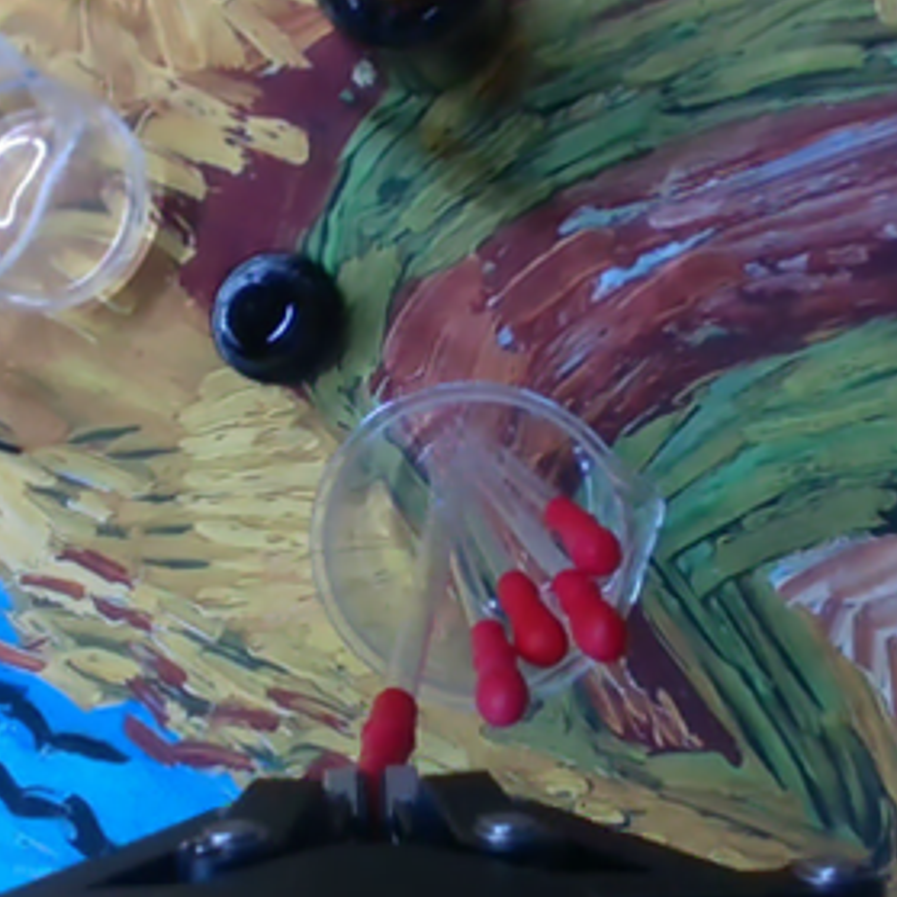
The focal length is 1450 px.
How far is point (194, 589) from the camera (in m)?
0.495
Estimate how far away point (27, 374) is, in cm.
50.0
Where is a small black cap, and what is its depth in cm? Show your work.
Pixel: (274, 300)
Edges: (213, 319), (342, 319)
Size in pixels = 342 - 213 = 129 px
Physical size ~ 4.2 cm
Depth = focal length * physical size / size in pixels = 1450 * 4.2 / 129 = 47.2 cm
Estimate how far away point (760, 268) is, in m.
0.471
